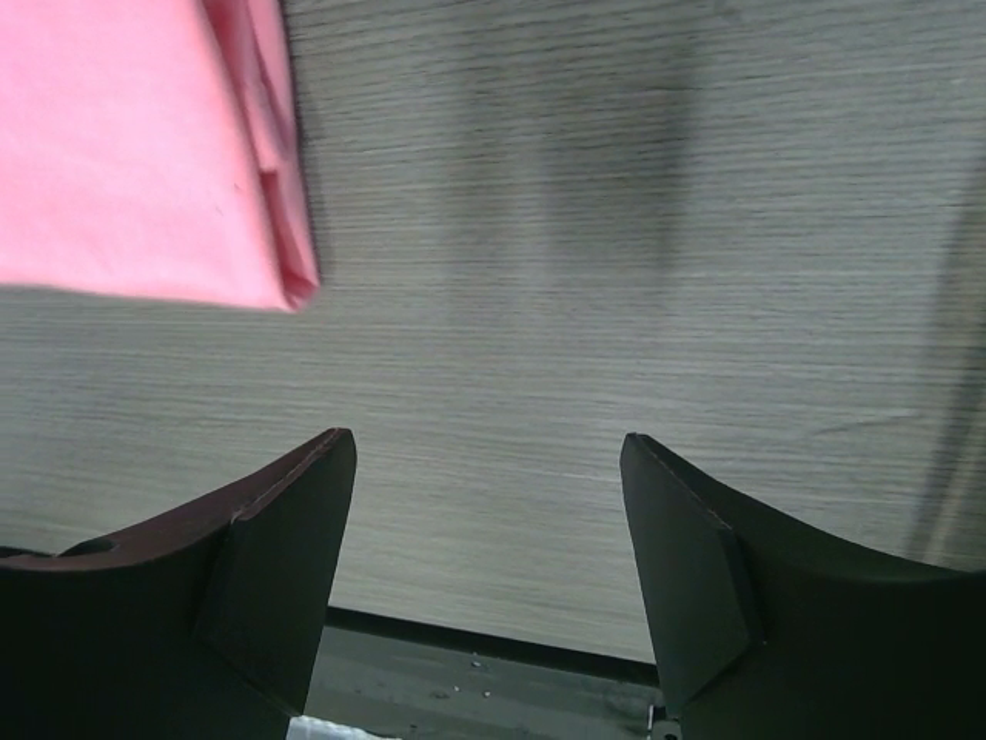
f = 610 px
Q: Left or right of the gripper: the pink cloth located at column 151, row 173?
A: left
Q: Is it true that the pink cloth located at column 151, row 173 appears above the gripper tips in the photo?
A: yes
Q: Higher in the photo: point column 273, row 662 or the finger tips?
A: the finger tips
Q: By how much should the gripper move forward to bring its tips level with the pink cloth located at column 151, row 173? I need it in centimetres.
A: 9.8 cm
